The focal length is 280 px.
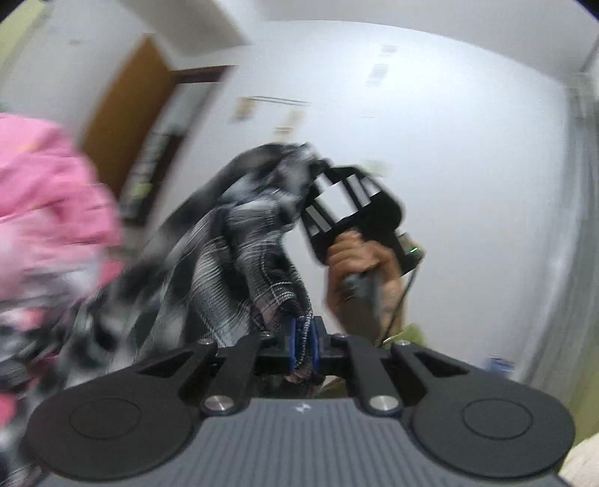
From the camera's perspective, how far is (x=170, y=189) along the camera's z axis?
5.987 ft

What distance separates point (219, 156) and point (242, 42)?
1273 millimetres

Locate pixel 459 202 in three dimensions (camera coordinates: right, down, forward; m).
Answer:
(0.826, -0.288, 1.265)

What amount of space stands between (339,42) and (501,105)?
4.118ft

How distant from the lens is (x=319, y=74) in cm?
162.3

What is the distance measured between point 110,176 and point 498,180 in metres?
2.894

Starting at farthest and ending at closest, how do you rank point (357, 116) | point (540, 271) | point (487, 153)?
point (357, 116)
point (487, 153)
point (540, 271)

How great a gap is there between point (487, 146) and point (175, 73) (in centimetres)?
274.8

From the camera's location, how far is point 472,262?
1208mm

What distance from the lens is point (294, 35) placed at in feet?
5.832

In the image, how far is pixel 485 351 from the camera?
3.670 ft

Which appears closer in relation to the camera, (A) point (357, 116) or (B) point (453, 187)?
(B) point (453, 187)

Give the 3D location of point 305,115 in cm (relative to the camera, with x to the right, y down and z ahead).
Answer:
(3.0, -88.6, 158.9)

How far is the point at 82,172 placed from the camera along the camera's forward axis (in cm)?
80.9

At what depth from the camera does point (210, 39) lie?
200.5cm

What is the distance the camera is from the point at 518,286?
1.109 metres

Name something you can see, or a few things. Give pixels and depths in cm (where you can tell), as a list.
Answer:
- wooden door (127, 112): 185.9 cm
- black-and-white plaid garment (240, 240)

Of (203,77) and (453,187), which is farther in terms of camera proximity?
(203,77)
